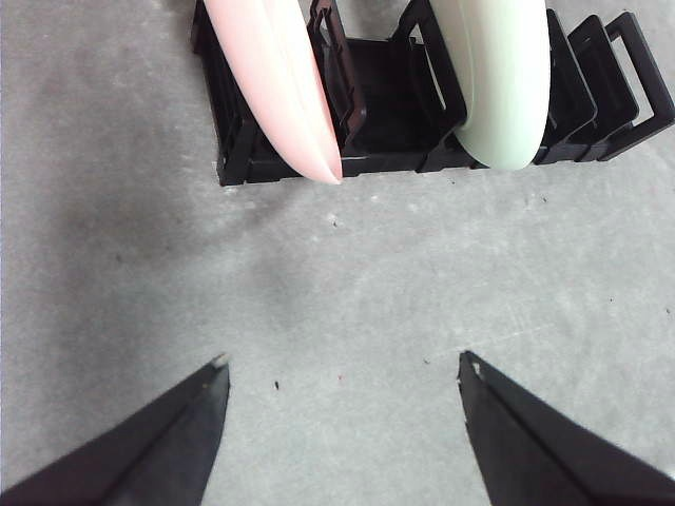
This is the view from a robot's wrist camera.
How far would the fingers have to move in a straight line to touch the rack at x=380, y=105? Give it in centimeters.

30.7 centimeters.

